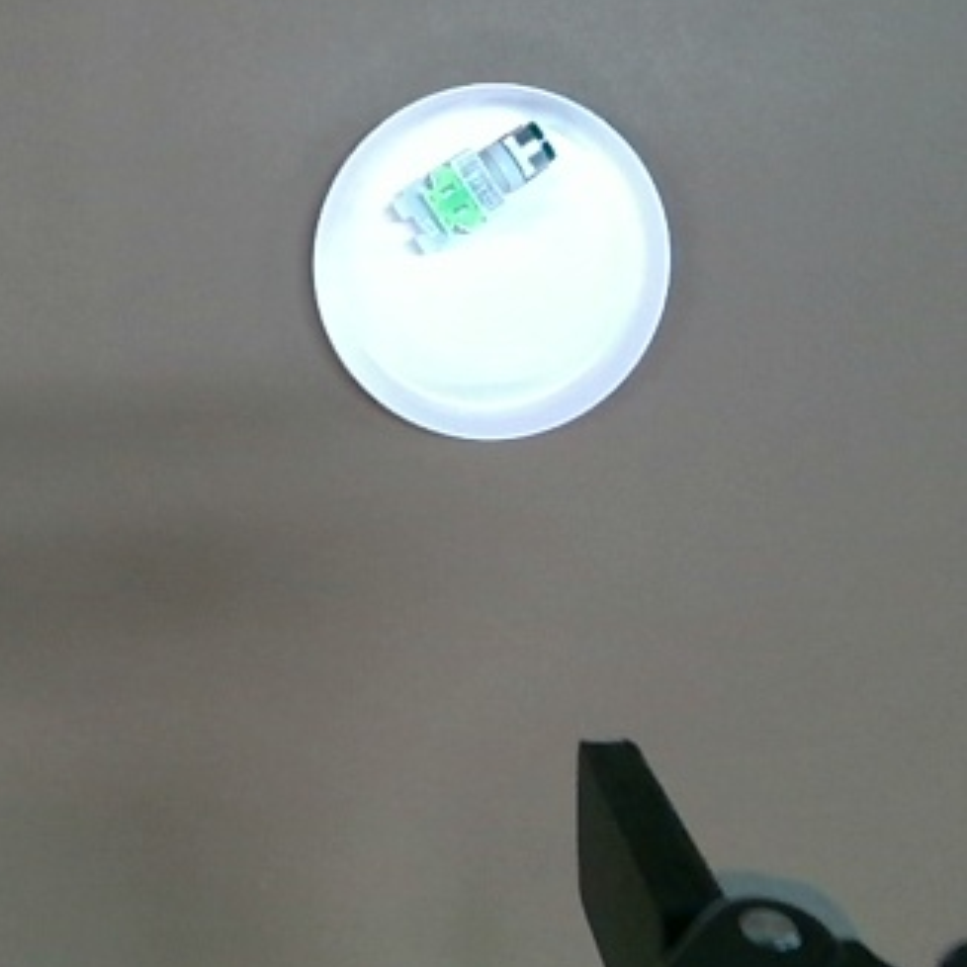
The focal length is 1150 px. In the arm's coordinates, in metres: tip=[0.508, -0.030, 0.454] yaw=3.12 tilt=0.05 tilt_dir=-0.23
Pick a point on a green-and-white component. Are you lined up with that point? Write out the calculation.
Green-and-white component: pixel (458, 197)
Where the gripper would land: (327, 369)
Gap right in the image ~ 0.068 m
Gap up in the image ~ 0.090 m
Image right, in the arm's axes = (cos(yaw), sin(yaw)) = (cos(3.12), sin(3.12)) = (-1.000, 0.022)
Image up, in the arm's axes = (-sin(yaw), cos(yaw)) = (-0.022, -1.000)
Move = gap right * image right + gap up * image up = 0.068 * (-1.000, 0.022) + 0.090 * (-0.022, -1.000) = (-0.070, -0.089) m
New position = tip + move = (0.508, -0.030) + (-0.070, -0.089) = (0.438, -0.119) m
Distance to move = sqrt((-0.070)**2 + (-0.089)**2) = 0.113 m
Lined up (within 0.02 m)? 0.113 >= 0.02, so no
